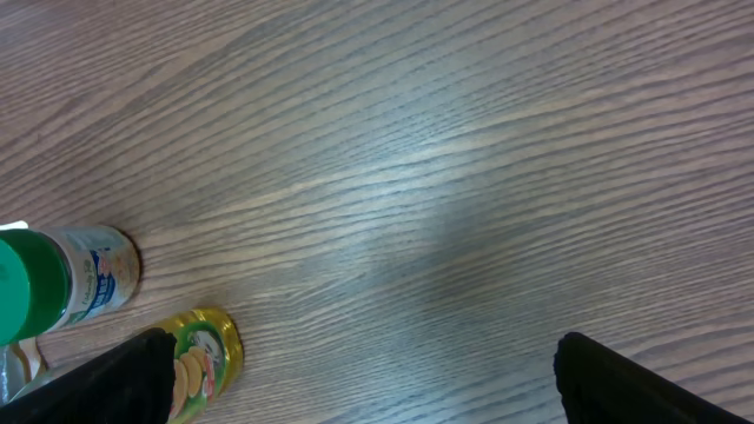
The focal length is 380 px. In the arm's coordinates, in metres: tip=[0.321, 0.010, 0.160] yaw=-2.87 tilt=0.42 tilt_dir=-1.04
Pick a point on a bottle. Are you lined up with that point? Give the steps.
Bottle: at (68, 266)
Going straight down, the gripper lands at: (402, 256)
Gap right in the picture ≈ -0.199 m
Gap up in the picture ≈ -0.004 m
Picture right, in the arm's axes = (cos(yaw), sin(yaw)) = (cos(-2.87), sin(-2.87)) = (-0.963, -0.268)
Picture up, in the arm's axes = (-sin(yaw), cos(yaw)) = (0.268, -0.963)
Move = gap right * picture right + gap up * picture up = -0.199 * (-0.963, -0.268) + (-0.004) * (0.268, -0.963) = (0.191, 0.057) m
Target = tip + move = (0.321, 0.010) + (0.191, 0.057) = (0.512, 0.067) m
Length of the move = sqrt(0.191^2 + 0.057^2) = 0.199 m
Lined up (within 0.02 m)? 0.199 >= 0.02, so no
